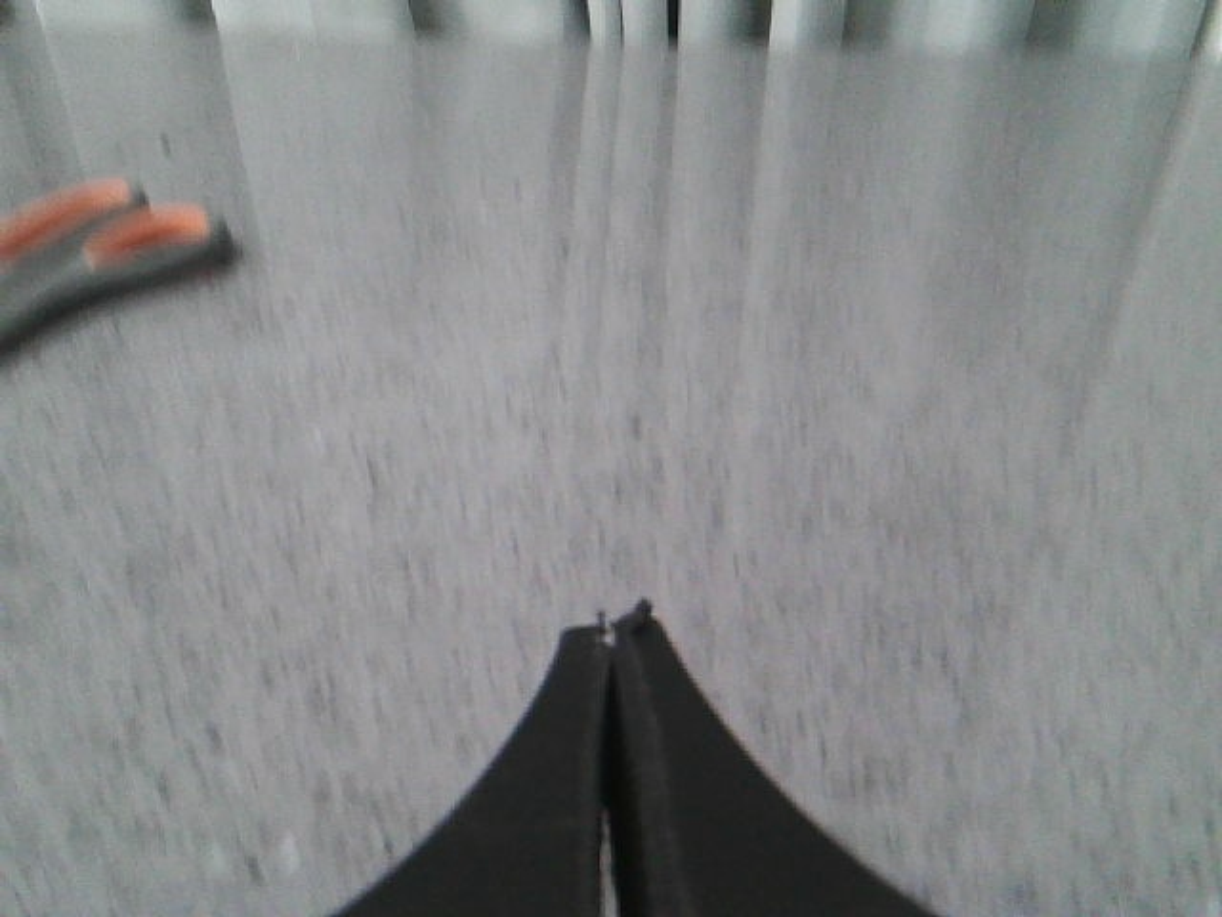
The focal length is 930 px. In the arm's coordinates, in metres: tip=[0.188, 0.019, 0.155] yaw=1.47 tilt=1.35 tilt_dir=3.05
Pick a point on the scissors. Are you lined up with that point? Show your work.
Scissors: pixel (90, 243)
Spot straight below the gripper: below the picture
Offset right in the picture ≈ -0.179 m
Offset up in the picture ≈ 0.231 m
Picture right, in the arm's axes = (cos(yaw), sin(yaw)) = (cos(1.47), sin(1.47)) = (0.101, 0.995)
Picture up, in the arm's axes = (-sin(yaw), cos(yaw)) = (-0.995, 0.101)
Move = offset right × picture right + offset up × picture up = -0.179 × (0.101, 0.995) + 0.231 × (-0.995, 0.101) = (-0.248, -0.155) m
Target = tip + move = (0.188, 0.019) + (-0.248, -0.155) = (-0.060, -0.136) m
Distance to move = √((-0.248)² + (-0.155)²) = 0.292 m
Lined up (within 0.02 m)? 0.292 ≥ 0.02, so no
